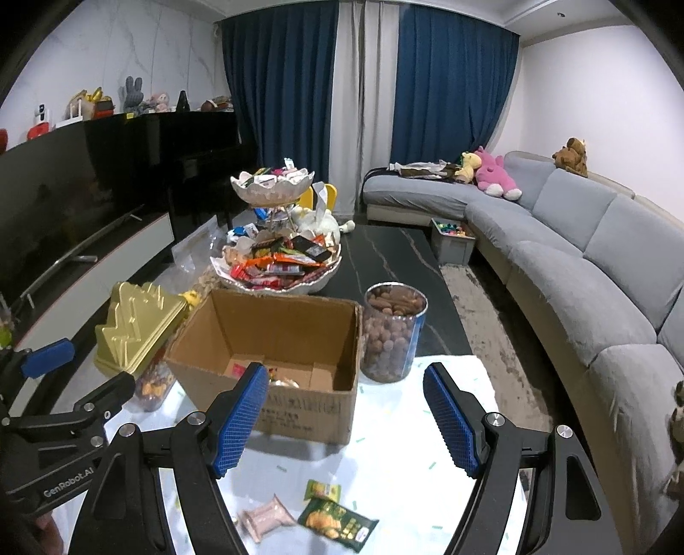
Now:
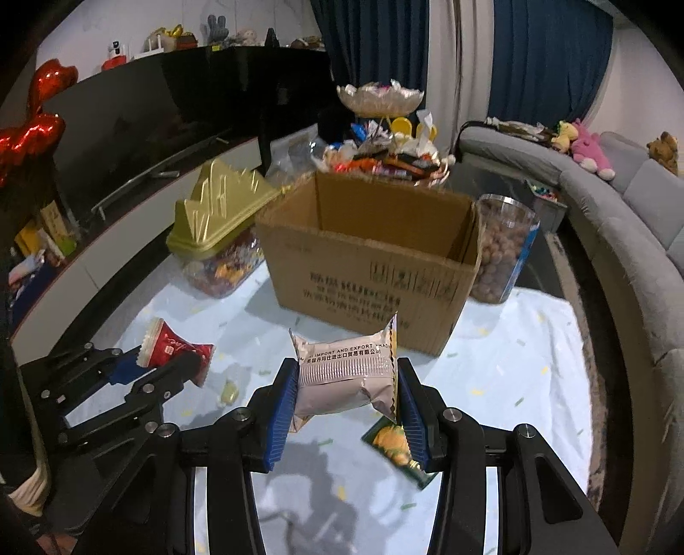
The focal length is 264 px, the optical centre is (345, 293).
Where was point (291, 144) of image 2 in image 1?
[192, 244]
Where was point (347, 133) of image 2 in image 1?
hidden
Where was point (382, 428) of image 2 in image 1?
[311, 513]
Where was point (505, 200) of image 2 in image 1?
[391, 285]
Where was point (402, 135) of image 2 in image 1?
[301, 209]
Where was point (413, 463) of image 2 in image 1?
[343, 535]
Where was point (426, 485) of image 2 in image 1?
[360, 549]
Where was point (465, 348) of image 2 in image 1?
[371, 431]
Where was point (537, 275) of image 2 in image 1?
[440, 336]
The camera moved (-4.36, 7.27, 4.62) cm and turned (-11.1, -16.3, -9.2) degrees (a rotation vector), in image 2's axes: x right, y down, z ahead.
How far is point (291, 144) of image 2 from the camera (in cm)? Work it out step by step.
Same point in image 1: (192, 244)
Lens distortion: too large to triangulate
Estimated depth ≈ 52.0 cm
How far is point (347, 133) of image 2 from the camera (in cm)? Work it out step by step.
Same point in image 1: hidden, so can't triangulate
Estimated depth ≈ 235.4 cm
